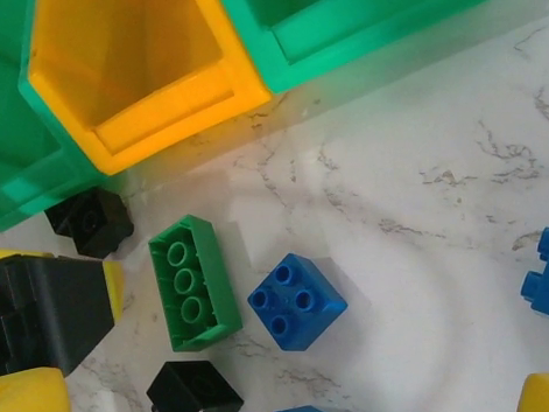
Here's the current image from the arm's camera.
Would the left-right distance between the green lego at pixel (202, 313) and the smaller blue brick at pixel (295, 302) start shrinking if the green lego at pixel (202, 313) rolled toward the right of the picture?
A) no B) yes
B) yes
In the camera's view, should the gripper head right or left to get from the green lego at pixel (202, 313) to the smaller blue brick at pixel (295, 302)?
A) left B) right
B) right
